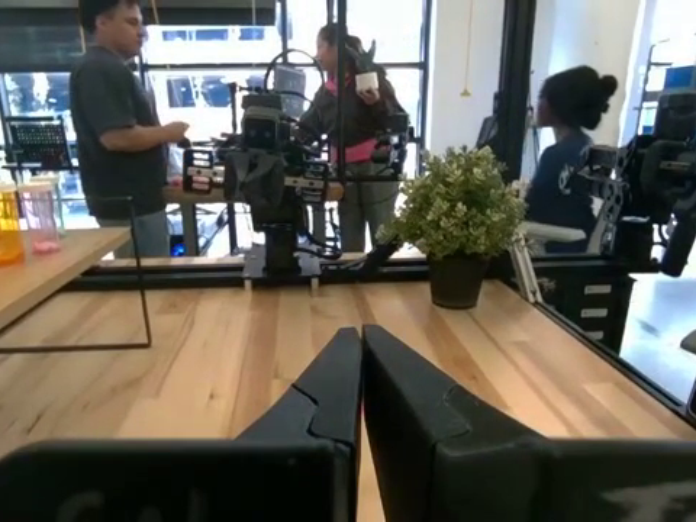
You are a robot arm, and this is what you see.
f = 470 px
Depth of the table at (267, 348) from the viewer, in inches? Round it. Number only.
22
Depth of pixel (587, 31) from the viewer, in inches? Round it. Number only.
153
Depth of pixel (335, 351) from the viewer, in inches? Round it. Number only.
4
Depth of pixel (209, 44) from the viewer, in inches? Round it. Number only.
157
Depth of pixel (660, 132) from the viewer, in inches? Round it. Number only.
32
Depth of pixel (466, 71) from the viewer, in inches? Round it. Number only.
171
